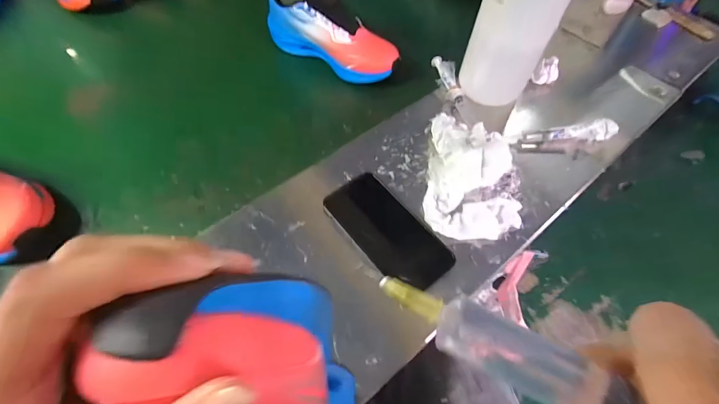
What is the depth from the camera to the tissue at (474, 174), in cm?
41.1
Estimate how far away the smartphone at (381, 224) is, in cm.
38.0
